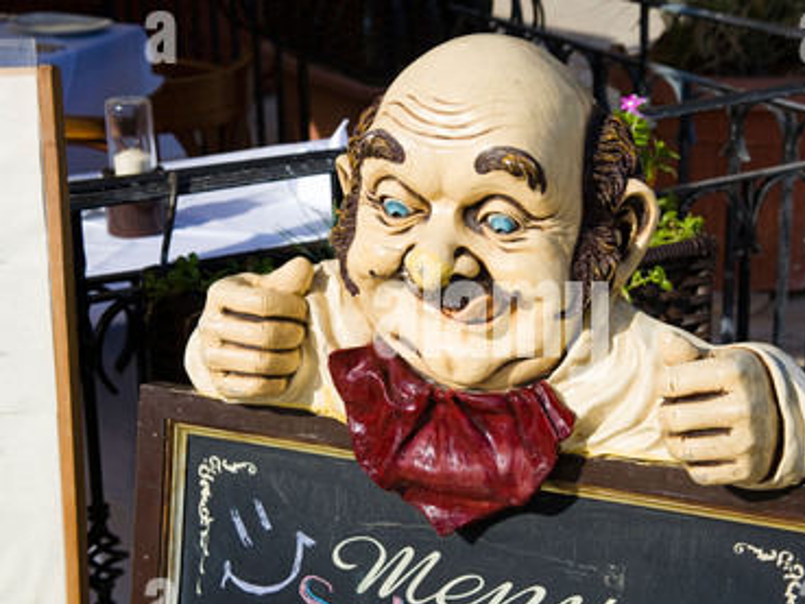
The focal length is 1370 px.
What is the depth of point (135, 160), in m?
3.369
